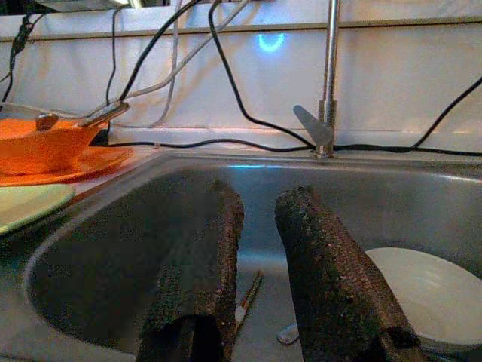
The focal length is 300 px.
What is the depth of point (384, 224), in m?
0.439
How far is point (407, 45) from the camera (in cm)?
46.2
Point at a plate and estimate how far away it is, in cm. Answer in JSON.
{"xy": [24, 204], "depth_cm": 28.7}
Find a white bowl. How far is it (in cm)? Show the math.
Location: (439, 296)
Edge pixels: (415, 251), (472, 348)
Apparent span = √((472 − 415)² + (348 − 251)²) = 113 px
True span ≈ 13.3 cm
Depth = focal length × true span / apparent span = 300 × 13.3 / 113 = 35.3 cm
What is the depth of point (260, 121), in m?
0.474
